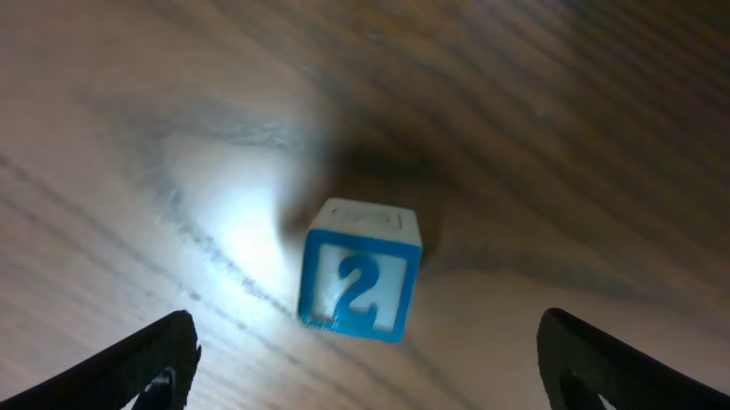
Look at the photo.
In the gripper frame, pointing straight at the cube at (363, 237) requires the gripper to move up.
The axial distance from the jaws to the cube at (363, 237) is 0.009 metres.
